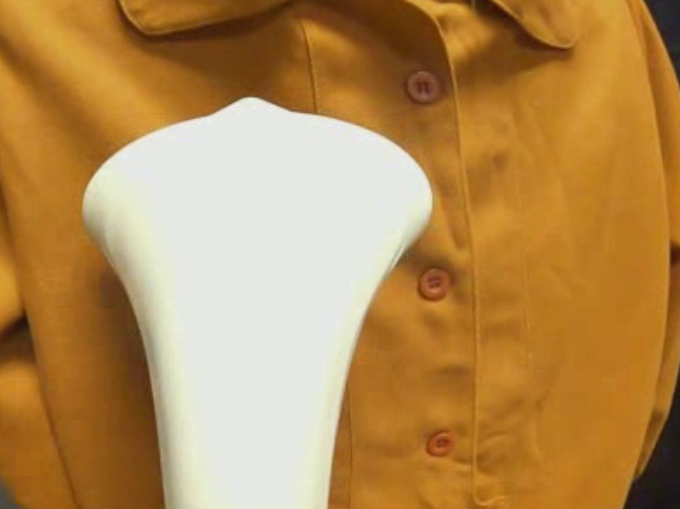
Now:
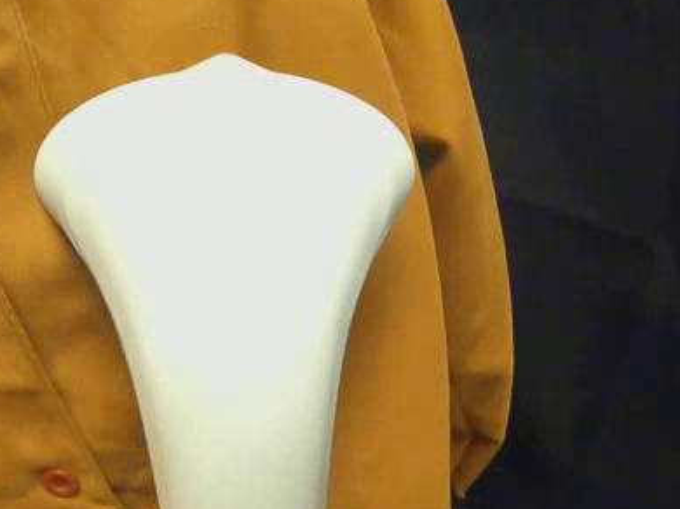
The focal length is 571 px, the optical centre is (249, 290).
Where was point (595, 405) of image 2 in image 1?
out of view
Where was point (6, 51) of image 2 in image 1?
[503, 141]
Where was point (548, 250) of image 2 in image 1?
hidden
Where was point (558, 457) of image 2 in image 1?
out of view
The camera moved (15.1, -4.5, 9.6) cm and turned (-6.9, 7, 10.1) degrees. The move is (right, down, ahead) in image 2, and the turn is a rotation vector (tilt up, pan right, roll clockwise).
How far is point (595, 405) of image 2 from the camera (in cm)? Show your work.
Same point in image 1: out of view, so can't triangulate
Estimated depth ~ 59.4 cm
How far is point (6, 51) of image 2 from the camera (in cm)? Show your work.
Same point in image 1: (503, 141)
Lens distortion: too large to triangulate
Estimated depth ~ 15.1 cm
